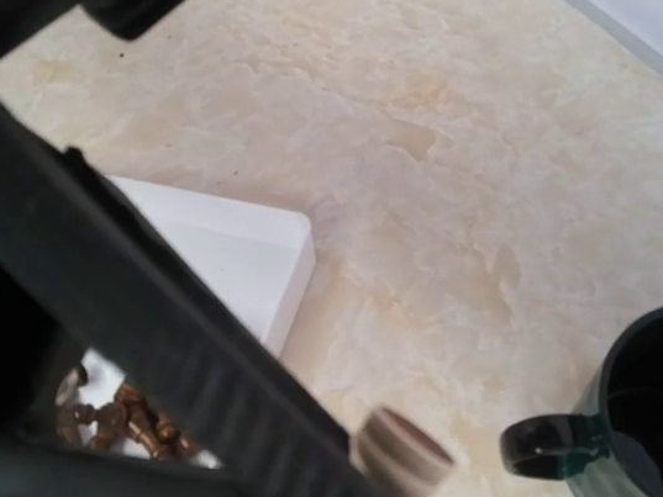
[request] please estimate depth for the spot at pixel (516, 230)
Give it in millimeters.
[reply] 366 mm
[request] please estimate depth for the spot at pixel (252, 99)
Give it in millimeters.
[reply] 450 mm
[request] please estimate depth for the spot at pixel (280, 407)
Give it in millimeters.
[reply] 68 mm
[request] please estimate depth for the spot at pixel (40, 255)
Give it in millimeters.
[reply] 61 mm
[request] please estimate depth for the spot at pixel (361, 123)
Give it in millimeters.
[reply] 425 mm
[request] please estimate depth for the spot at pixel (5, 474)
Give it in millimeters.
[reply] 100 mm
